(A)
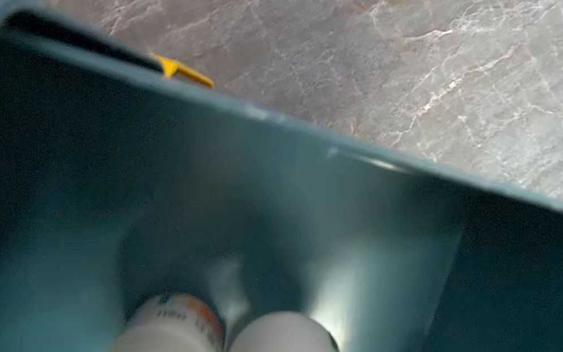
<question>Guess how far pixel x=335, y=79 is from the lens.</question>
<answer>Somewhere near 7.7 inches.</answer>
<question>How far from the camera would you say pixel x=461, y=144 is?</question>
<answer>The depth is 7.8 inches.</answer>
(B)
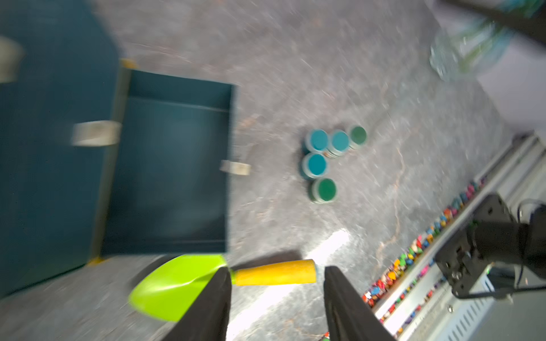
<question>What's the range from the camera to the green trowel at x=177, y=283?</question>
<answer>Roughly 8.9 inches.</answer>
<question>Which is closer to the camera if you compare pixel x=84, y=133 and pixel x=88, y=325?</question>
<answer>Pixel x=84, y=133 is closest.</answer>
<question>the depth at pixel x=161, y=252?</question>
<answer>It's 8.0 inches away.</answer>
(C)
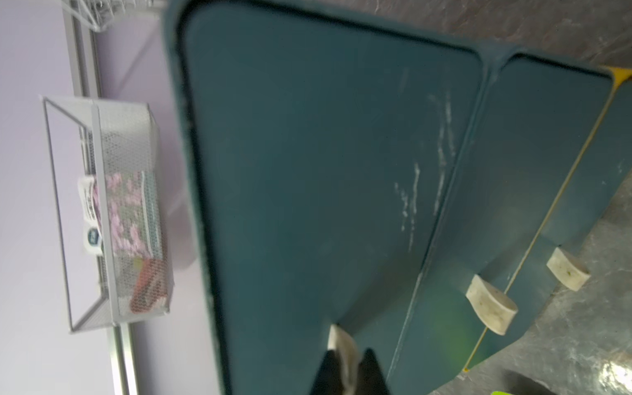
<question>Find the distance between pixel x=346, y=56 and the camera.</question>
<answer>I'd estimate 2.2 inches.</answer>
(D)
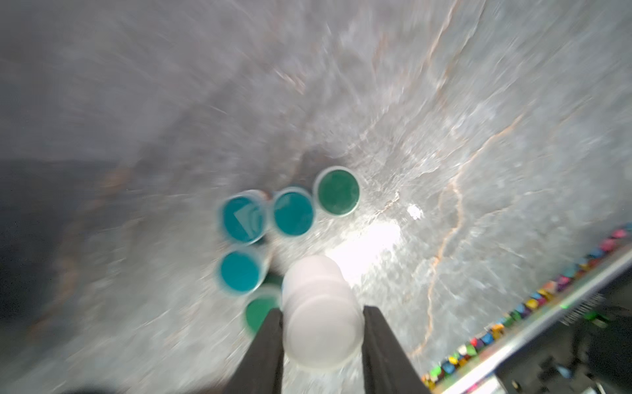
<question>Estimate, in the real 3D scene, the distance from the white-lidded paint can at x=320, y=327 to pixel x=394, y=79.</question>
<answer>Around 6.7 inches, point to point.</answer>
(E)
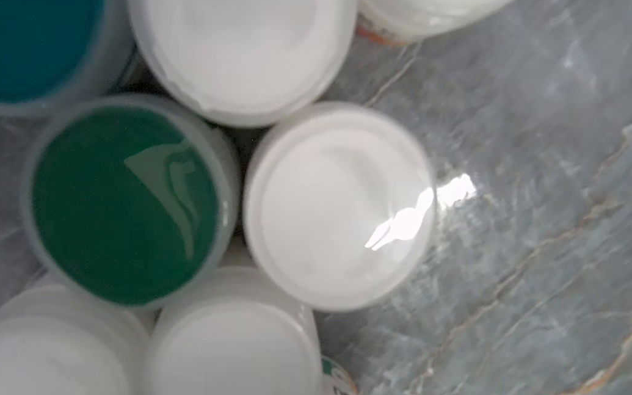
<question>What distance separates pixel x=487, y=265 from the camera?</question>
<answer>Roughly 4.4 inches from the viewpoint.</answer>
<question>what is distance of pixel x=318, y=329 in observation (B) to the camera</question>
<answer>It's about 10.1 inches away.</answer>
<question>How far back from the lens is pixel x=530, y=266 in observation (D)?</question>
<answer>Somewhere near 7.9 inches.</answer>
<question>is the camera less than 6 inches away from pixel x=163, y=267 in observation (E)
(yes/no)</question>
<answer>Yes.</answer>
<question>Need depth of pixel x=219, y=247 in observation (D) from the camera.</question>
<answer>I'd say 7.2 inches.</answer>
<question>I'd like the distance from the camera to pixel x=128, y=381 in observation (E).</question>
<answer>Approximately 2.8 inches.</answer>
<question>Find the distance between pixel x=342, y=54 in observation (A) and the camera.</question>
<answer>7.6 inches or so.</answer>
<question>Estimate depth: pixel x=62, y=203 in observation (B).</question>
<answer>5.2 inches, roughly.</answer>
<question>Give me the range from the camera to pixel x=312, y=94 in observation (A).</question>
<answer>Its depth is about 7.7 inches.</answer>
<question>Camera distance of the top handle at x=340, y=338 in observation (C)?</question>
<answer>Somewhere near 3.5 inches.</answer>
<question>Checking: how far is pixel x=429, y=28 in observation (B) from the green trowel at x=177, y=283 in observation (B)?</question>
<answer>Around 26.1 inches.</answer>
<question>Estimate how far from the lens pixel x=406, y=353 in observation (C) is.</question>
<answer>That's 4.9 inches.</answer>
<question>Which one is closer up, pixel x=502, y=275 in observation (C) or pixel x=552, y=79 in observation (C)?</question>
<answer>Looks like pixel x=552, y=79 in observation (C).</answer>
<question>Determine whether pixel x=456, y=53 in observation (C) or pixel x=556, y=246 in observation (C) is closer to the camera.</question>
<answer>The closer one is pixel x=456, y=53 in observation (C).</answer>
